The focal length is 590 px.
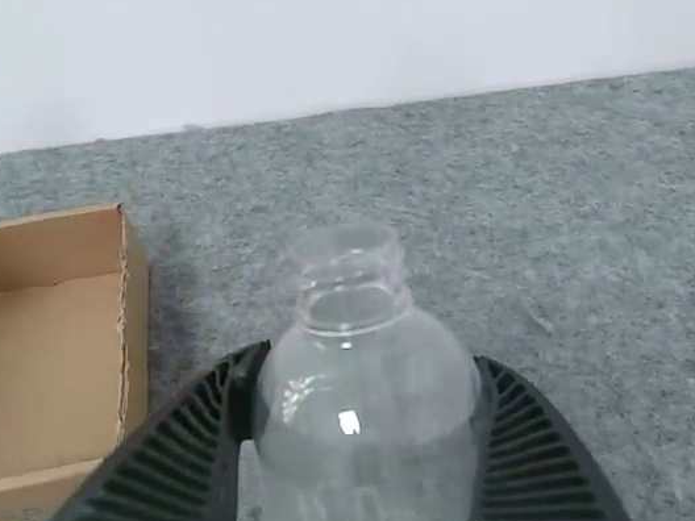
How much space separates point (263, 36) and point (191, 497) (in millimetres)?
398

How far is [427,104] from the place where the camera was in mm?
482

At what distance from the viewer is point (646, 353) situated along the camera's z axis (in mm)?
324

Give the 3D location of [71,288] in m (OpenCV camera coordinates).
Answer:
(-0.167, 0.017, 0.363)

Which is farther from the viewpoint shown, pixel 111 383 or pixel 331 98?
pixel 331 98

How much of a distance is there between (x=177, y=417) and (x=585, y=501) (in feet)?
0.21

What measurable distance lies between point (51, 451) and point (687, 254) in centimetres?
37.8

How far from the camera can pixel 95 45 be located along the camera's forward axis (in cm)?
41.6

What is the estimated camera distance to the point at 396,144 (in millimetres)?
449

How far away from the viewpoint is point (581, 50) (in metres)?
0.48

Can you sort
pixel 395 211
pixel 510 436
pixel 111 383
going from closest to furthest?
pixel 510 436
pixel 111 383
pixel 395 211

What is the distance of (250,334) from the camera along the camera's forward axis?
338 millimetres

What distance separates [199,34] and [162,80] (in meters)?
0.05

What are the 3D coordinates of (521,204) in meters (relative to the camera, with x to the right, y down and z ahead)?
(0.119, -0.038, 0.403)

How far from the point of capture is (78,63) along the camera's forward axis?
16.69 inches

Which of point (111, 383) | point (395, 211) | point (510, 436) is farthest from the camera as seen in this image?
point (395, 211)

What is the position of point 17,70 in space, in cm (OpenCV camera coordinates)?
(-23.3, -13.5, 42.1)

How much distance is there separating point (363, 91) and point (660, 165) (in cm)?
22.9

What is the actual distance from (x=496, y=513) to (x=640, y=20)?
0.50 m

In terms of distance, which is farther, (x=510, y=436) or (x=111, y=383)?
(x=111, y=383)

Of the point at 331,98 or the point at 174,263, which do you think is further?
the point at 331,98

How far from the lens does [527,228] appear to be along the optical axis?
0.39 m

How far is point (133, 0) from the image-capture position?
15.65 inches
